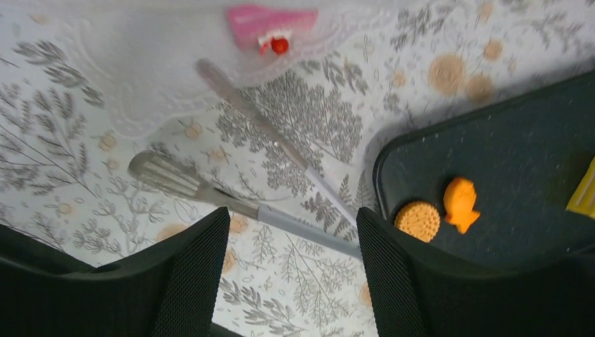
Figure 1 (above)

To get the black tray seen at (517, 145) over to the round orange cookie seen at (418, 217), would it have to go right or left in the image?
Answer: left
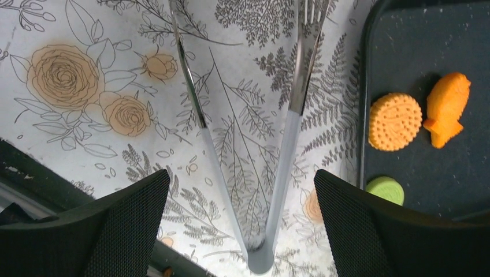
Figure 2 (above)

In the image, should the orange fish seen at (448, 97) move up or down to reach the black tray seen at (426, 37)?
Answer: up
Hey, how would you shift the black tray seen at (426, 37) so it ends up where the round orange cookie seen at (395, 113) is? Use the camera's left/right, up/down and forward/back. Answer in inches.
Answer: 1.0 inches left; 2.4 inches down; 0.0 inches back
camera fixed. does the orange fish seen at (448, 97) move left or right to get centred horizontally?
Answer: left
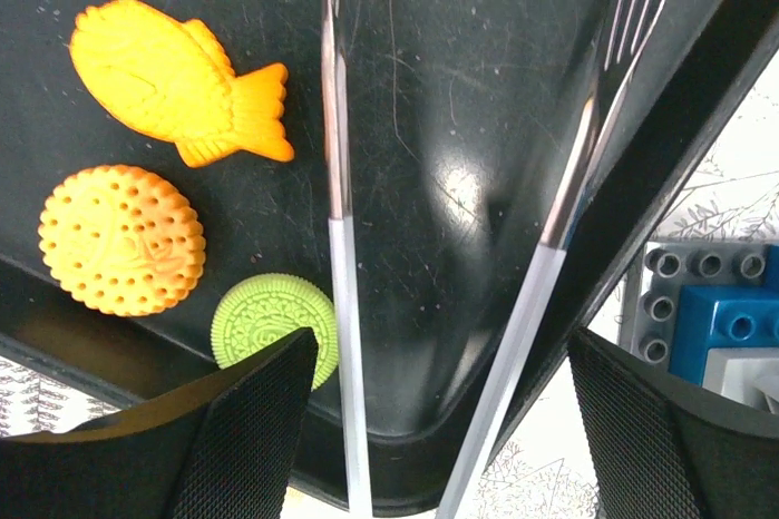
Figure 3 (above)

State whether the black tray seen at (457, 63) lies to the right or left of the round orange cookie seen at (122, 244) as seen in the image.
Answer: right
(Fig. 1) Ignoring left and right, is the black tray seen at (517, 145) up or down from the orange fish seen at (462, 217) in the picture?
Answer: up
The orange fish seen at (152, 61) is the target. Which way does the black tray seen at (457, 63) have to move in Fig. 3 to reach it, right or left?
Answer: left
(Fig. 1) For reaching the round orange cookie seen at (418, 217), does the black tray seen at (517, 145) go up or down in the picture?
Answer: down
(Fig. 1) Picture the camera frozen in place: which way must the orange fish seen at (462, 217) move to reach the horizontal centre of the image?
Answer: left
